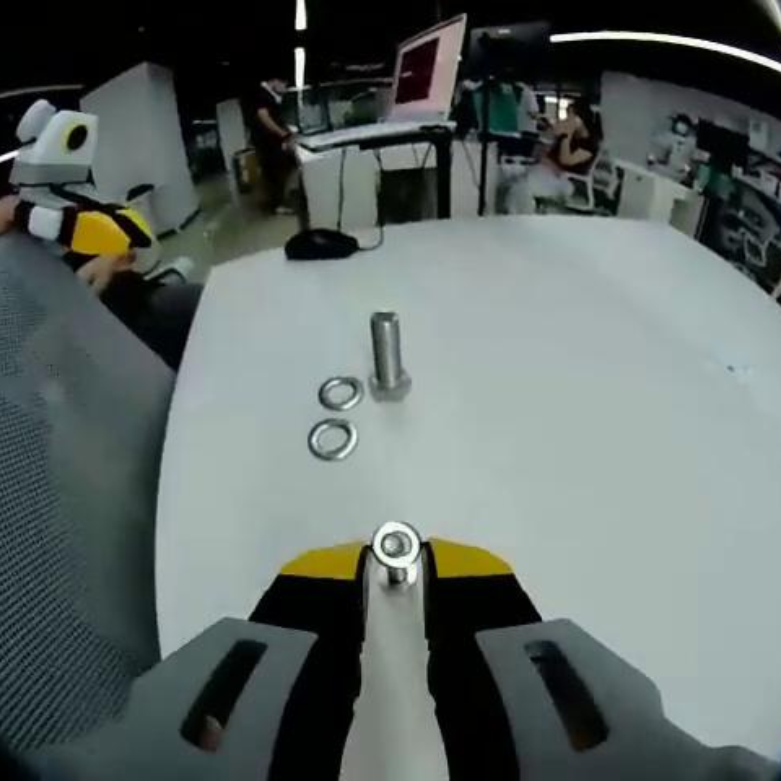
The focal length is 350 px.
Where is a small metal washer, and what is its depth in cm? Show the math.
Position in the image: (332, 383)
Edge pixels: (318, 393), (362, 393)
Apparent span = 362 − 318 = 44 px
Physical span ≈ 3.5 cm
Distance = focal length × physical span ÷ apparent span = 350 × 3.5 ÷ 44 = 27.8 cm
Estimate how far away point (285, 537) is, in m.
0.188
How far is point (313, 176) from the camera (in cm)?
167.2
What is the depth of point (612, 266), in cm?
43.3
